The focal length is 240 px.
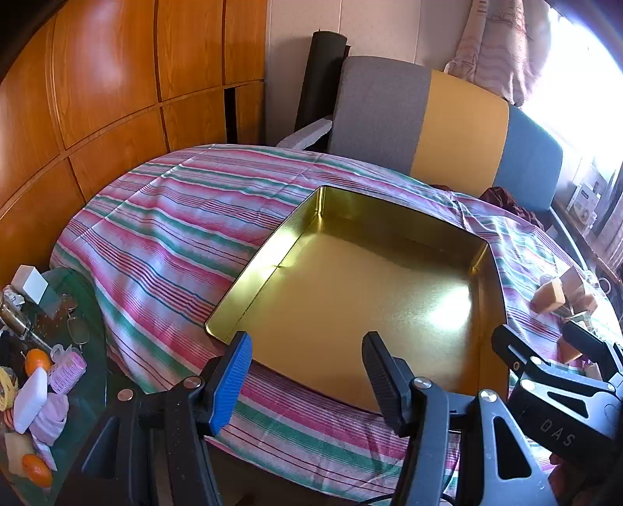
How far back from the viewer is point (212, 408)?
0.065m

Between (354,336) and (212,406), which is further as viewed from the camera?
(354,336)

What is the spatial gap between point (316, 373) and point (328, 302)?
0.084 meters

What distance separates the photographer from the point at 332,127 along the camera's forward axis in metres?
0.915

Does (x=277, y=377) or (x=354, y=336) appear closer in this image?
(x=277, y=377)

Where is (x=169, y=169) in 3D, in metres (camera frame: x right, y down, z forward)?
(-0.355, -0.265, 0.506)

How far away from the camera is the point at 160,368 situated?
7.92 inches

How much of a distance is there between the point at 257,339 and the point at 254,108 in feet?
4.261

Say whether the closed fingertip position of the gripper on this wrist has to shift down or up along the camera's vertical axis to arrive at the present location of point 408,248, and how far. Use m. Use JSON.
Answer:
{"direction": "up", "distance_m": 0.069}

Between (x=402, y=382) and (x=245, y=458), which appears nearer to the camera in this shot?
(x=402, y=382)

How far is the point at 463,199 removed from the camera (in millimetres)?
522

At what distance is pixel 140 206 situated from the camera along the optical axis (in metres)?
0.393

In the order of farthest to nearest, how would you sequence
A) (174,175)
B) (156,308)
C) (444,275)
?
(174,175)
(444,275)
(156,308)

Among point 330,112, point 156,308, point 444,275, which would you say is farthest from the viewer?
point 330,112

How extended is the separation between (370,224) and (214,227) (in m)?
0.243

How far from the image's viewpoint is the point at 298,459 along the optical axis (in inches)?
6.22

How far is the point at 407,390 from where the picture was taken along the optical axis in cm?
7.0

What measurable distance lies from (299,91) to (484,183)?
104.5cm

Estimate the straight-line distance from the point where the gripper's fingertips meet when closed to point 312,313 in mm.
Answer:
126

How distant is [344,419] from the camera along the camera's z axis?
7.10 inches

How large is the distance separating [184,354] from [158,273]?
0.131 m

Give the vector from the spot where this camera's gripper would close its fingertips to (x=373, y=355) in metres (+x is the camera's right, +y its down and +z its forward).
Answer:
(0.029, 0.001, -0.034)

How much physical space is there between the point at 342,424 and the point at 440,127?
3.426 feet

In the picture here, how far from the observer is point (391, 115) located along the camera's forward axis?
79.0 centimetres

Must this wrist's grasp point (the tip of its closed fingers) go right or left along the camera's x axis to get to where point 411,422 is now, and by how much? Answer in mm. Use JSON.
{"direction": "right", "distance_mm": 34}

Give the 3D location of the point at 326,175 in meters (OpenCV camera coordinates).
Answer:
(0.041, -0.203, 0.475)

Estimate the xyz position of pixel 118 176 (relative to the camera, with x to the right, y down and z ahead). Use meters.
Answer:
(-0.603, -0.305, 0.546)
